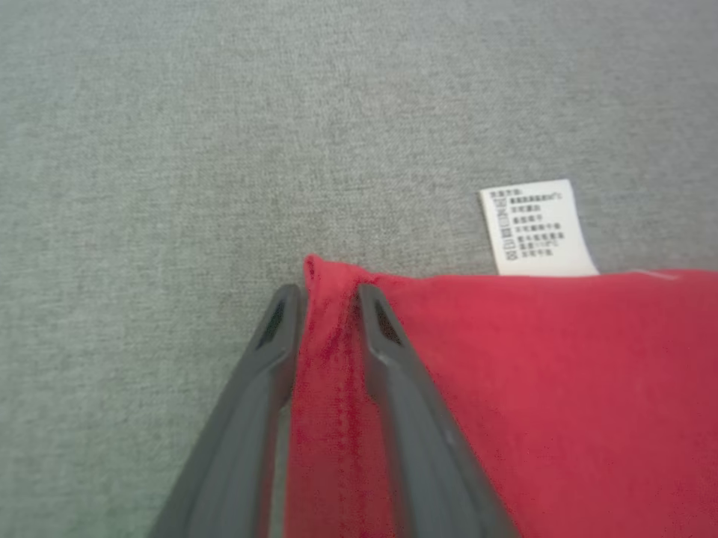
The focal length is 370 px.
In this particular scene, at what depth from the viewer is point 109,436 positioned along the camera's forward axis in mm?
78

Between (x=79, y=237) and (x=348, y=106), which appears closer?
(x=79, y=237)

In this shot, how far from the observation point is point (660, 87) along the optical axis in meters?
0.141

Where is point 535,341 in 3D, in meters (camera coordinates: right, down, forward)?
(0.045, 0.019, 0.097)

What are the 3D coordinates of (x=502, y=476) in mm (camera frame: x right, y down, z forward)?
(33, 48, 85)

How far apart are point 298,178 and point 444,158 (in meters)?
0.045

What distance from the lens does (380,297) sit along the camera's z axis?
0.092m

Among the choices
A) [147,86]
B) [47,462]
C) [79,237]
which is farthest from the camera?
[147,86]

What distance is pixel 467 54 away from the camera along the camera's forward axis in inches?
5.38

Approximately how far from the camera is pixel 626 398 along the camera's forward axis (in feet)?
0.312

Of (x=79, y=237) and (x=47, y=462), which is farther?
(x=79, y=237)

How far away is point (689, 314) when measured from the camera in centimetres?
10.3

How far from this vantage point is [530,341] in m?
0.097

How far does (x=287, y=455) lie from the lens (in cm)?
8.3

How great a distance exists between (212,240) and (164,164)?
0.102 ft

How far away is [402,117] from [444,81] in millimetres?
23

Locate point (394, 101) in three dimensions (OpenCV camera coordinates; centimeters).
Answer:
(1.1, -5.5, 12.3)

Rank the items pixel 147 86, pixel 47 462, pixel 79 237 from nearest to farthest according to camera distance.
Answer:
pixel 47 462 → pixel 79 237 → pixel 147 86

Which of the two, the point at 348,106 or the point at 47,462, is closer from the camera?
the point at 47,462

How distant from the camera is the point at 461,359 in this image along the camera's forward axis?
9.4cm

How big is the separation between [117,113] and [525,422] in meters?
0.150

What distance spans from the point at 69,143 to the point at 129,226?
40 mm

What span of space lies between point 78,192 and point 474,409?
126 mm
